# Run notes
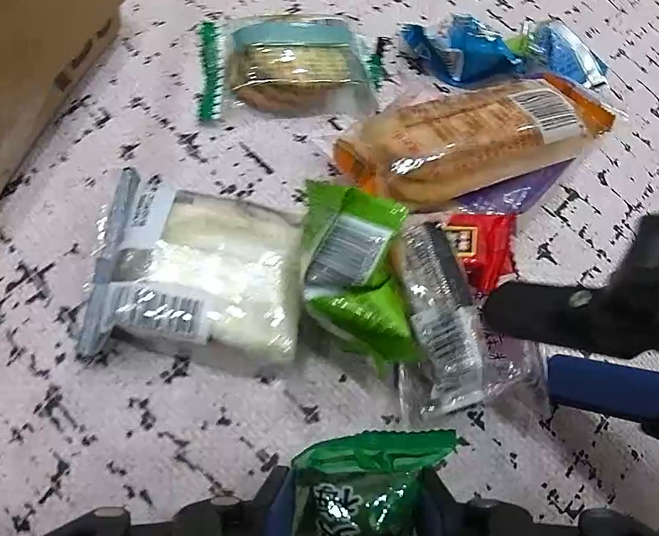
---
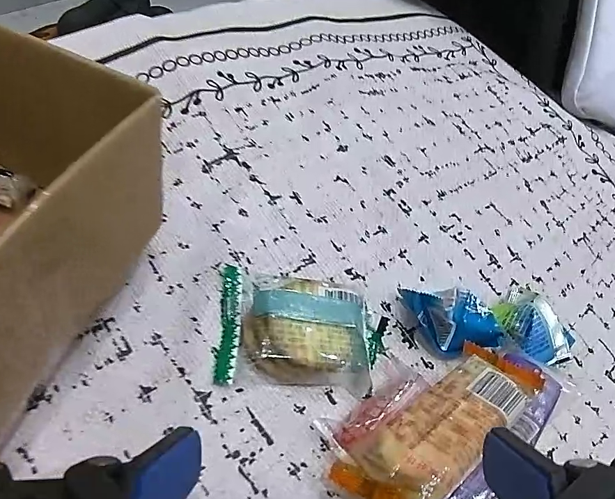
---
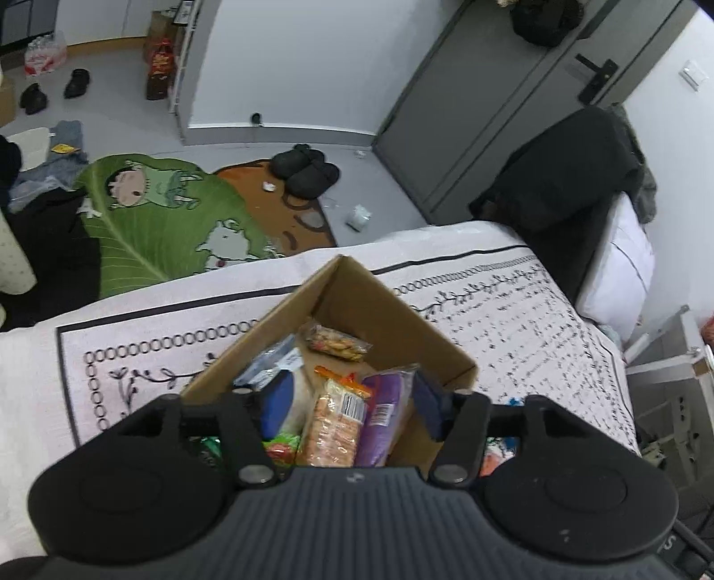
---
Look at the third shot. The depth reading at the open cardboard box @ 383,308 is 11.2 inches.
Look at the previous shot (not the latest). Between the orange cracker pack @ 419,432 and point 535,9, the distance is 19.5 inches.
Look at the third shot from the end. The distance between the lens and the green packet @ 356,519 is 4.8 inches.
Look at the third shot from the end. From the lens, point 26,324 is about 6.6 inches away.
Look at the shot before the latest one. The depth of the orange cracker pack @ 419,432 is 8.0 inches.
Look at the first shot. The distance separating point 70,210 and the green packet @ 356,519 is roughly 6.1 inches.
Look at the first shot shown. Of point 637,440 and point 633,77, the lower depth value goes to point 637,440.
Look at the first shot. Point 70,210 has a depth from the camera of 7.5 inches.
